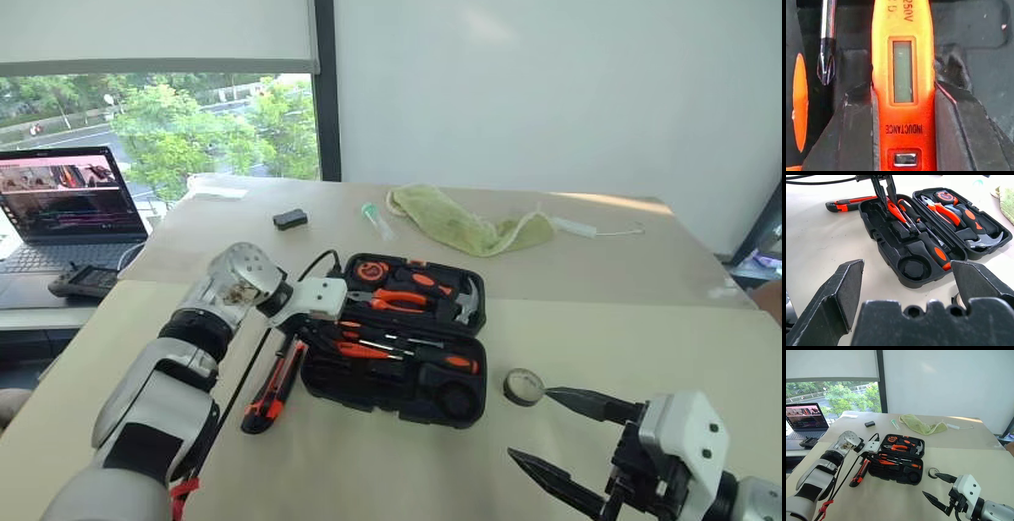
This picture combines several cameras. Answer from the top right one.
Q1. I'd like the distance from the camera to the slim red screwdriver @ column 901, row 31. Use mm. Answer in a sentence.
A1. Its depth is about 90 mm.

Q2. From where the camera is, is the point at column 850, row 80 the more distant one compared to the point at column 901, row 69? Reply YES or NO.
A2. YES

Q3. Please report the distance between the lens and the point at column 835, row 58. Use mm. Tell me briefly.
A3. About 113 mm from the camera.

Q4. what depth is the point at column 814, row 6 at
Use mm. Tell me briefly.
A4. Approximately 114 mm.

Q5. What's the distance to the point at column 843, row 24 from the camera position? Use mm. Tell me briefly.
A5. 116 mm, roughly.

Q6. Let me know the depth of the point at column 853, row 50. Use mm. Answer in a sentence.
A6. That's 114 mm.

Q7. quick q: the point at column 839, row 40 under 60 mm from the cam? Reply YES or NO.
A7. NO

